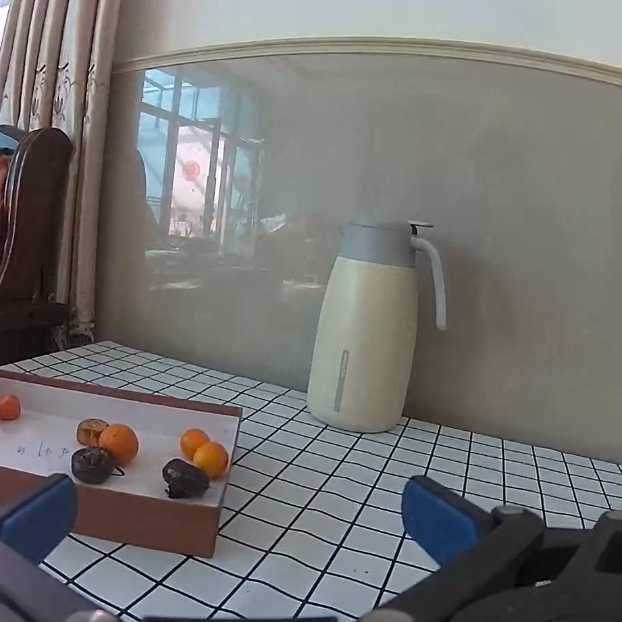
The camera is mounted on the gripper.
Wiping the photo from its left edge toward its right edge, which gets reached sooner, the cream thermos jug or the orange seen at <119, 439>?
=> the orange
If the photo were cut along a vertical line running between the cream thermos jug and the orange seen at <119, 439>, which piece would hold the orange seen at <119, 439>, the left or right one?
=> left
